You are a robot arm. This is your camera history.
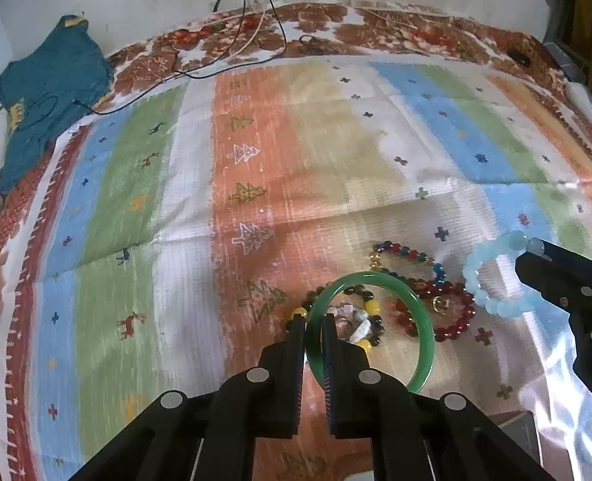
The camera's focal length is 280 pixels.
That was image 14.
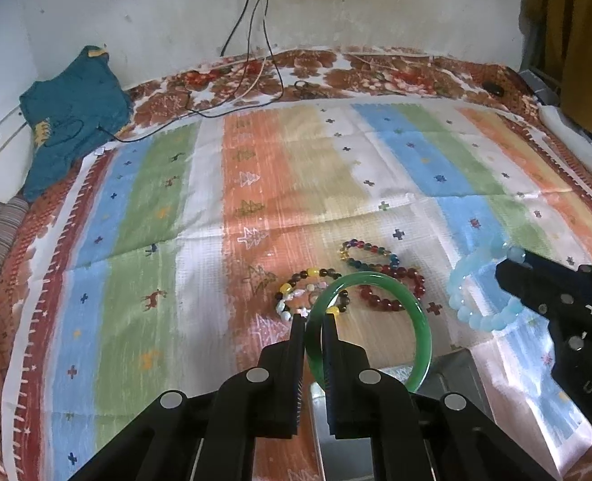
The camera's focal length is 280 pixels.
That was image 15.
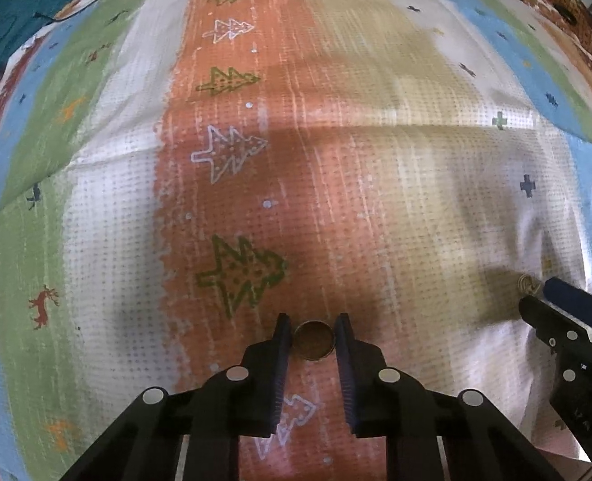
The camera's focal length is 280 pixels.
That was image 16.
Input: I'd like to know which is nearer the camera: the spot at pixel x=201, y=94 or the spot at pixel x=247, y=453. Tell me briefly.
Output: Should be the spot at pixel x=247, y=453.
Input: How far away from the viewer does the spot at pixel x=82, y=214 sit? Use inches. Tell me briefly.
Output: Depth: 5.0 inches.
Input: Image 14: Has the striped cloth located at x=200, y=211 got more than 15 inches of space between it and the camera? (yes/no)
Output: no
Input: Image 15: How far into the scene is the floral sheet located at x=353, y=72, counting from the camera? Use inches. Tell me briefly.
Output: Approximately 30.0 inches.
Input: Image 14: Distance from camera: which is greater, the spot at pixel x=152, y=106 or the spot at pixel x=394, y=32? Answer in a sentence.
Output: The spot at pixel x=394, y=32 sits farther back.
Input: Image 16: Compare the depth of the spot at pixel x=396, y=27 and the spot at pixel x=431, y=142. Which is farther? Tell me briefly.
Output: The spot at pixel x=396, y=27, I'd say.
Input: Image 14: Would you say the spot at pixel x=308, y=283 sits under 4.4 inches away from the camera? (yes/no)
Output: no
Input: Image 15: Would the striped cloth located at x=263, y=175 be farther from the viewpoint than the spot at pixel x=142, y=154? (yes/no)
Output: no
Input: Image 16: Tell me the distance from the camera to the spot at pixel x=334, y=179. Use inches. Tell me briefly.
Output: About 5.5 inches.
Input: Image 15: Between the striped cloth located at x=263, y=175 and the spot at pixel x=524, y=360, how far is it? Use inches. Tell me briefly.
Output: Roughly 18.5 inches in a straight line.
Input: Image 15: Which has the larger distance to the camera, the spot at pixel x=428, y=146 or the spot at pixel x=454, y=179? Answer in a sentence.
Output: That's the spot at pixel x=428, y=146.
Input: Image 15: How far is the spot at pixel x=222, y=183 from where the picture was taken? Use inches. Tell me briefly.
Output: Looks like 17.6 inches.
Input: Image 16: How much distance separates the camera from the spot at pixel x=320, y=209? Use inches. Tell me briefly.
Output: 5.3 inches or so.
